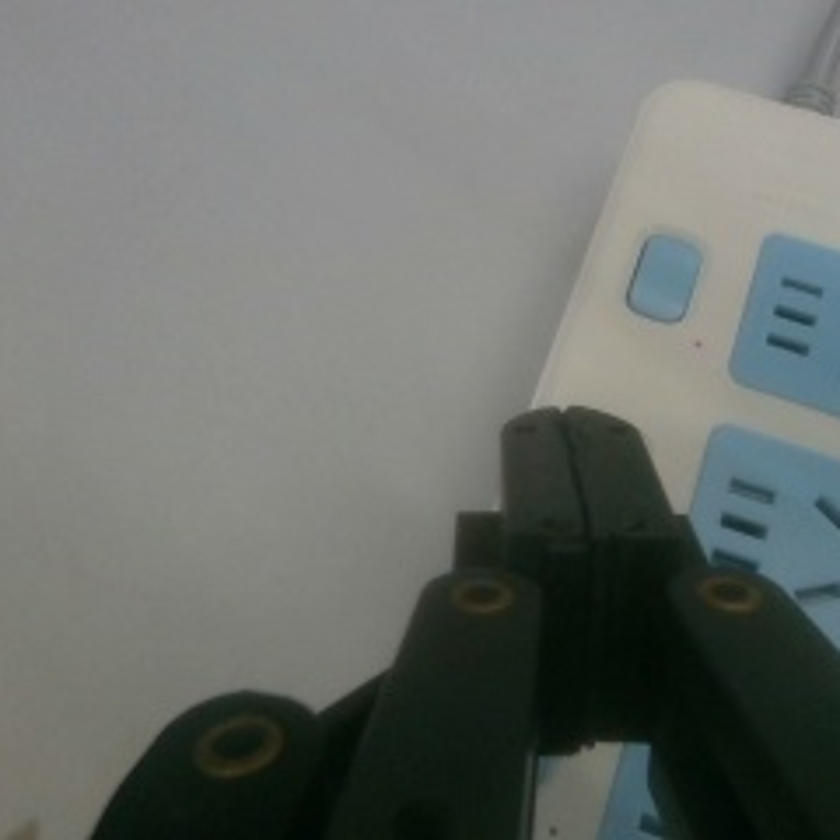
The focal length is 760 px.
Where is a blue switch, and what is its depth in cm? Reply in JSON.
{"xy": [663, 278], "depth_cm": 14.5}
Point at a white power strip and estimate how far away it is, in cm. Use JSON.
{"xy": [736, 351], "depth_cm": 13.9}
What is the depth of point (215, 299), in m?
0.17
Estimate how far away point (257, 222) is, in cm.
18.2
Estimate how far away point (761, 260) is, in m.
0.15
